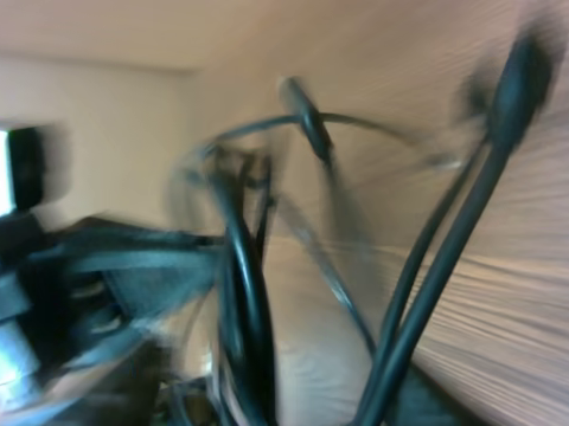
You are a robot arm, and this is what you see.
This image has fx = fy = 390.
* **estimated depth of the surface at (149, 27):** 27 inches.
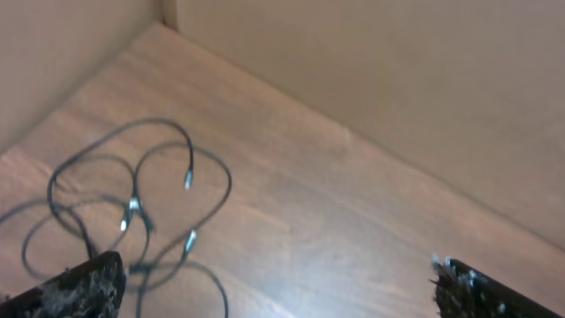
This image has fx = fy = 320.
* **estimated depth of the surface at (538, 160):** 21 inches.
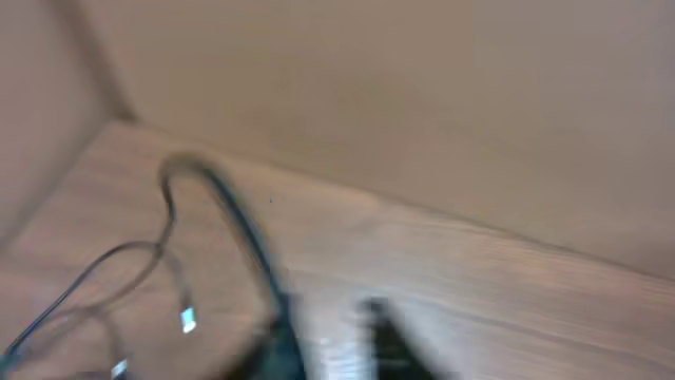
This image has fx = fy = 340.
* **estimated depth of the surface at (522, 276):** 23 inches.
